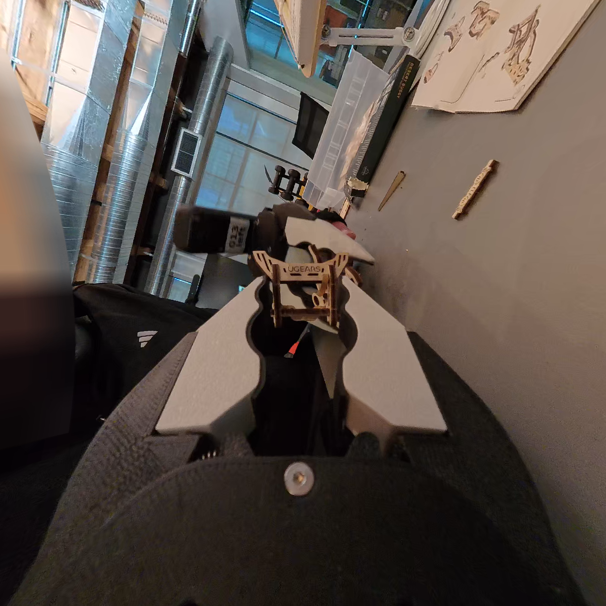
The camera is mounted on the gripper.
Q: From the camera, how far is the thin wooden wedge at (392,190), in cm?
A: It's roughly 28.4 cm from the lens.
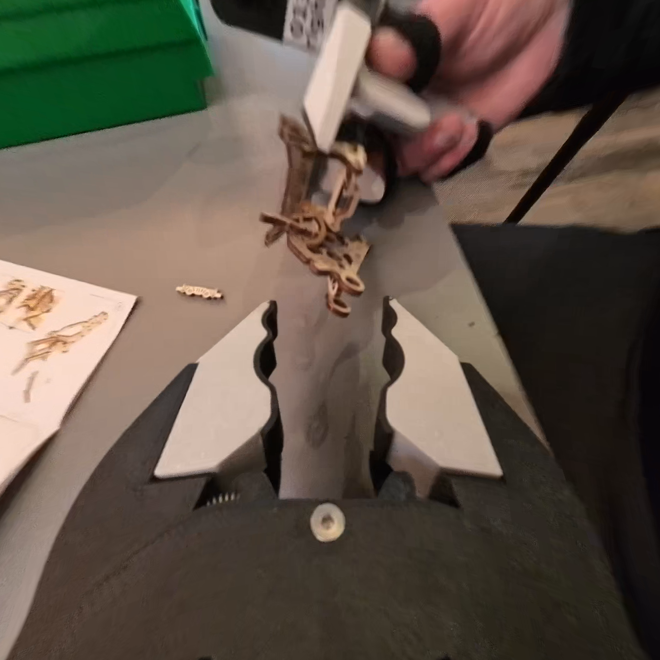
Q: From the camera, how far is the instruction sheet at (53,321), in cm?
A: It's roughly 18.4 cm from the lens.
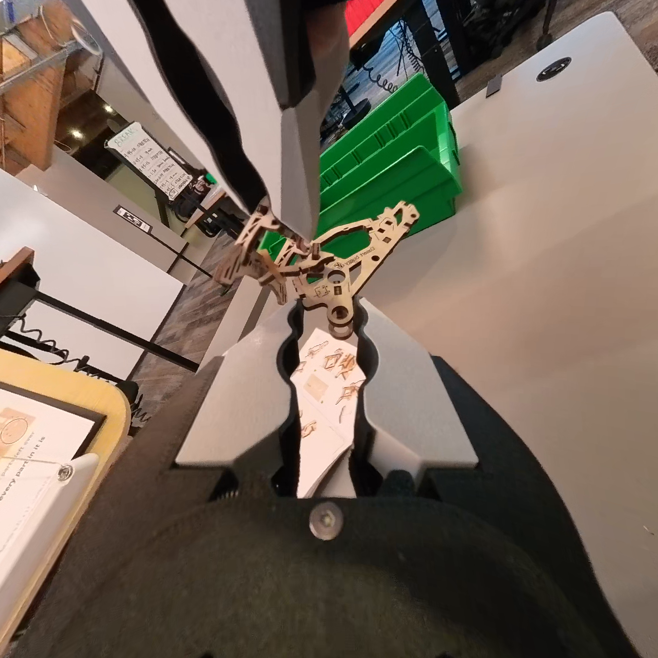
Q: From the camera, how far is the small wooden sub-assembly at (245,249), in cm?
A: It's roughly 12.4 cm from the lens.
